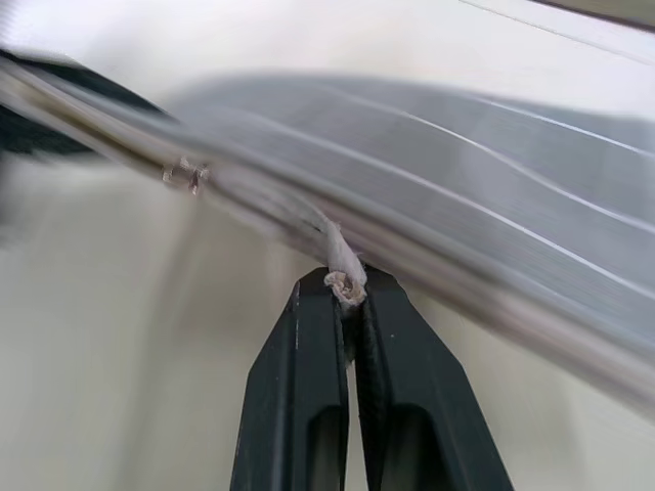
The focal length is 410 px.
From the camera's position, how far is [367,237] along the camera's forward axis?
0.088 meters

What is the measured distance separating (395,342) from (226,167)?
6.0cm

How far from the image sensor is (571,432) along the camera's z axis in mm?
100

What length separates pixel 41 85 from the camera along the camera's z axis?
0.353 ft

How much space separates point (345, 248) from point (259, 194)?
2.5cm

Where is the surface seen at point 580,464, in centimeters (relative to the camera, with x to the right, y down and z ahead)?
(6.5, 5.5, 10.0)

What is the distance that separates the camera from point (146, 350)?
149 mm

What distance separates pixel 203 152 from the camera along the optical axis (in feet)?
0.334

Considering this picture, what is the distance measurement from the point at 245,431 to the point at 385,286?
0.118 feet

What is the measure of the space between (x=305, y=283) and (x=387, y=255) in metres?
0.019

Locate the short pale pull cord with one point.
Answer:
[339,257]

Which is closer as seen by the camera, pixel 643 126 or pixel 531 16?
pixel 643 126

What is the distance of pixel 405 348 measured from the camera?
65 mm

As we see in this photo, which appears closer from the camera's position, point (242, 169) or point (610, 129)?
point (242, 169)

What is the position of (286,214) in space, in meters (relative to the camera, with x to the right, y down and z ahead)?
(-0.008, -0.007, 0.092)

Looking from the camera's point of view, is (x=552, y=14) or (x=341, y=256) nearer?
(x=341, y=256)

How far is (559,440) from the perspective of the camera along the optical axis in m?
0.101

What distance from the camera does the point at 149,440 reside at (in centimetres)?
12.8
